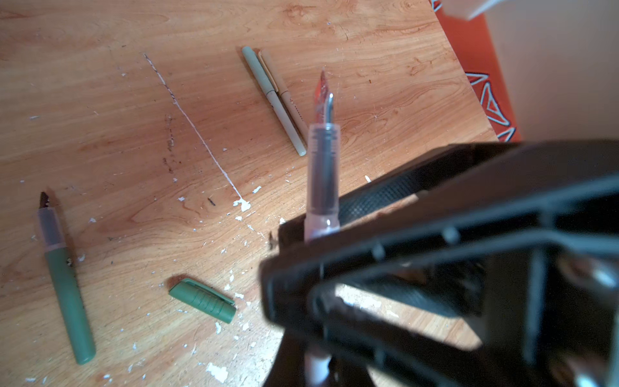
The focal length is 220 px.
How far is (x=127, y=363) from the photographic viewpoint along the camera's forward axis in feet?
0.556

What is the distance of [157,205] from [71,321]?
9.2 cm

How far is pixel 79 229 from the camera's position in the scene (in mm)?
175

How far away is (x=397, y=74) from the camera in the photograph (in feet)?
1.266

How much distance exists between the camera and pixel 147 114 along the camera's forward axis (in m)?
0.212

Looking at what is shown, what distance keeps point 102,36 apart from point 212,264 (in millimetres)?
232

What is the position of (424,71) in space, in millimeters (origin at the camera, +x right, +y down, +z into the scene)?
(214, -208, 423)

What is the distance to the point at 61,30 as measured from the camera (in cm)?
19.8

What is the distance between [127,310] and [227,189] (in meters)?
0.121

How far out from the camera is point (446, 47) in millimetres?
480

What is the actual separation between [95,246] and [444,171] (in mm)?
252

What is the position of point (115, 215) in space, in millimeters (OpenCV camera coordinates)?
(-171, 24, 186)

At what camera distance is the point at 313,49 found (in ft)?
1.041

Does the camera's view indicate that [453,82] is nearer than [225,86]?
No

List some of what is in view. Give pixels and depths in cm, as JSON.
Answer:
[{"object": "pink pen", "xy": [323, 174], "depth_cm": 7.2}, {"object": "dark green cap", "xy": [202, 300], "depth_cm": 18.9}, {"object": "light green pen", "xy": [274, 100], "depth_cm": 26.1}, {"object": "dark green pen", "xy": [63, 281], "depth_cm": 15.9}]

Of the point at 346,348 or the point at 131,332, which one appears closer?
the point at 346,348

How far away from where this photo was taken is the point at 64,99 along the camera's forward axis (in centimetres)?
18.8

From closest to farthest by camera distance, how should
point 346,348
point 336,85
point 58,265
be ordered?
point 346,348 < point 58,265 < point 336,85
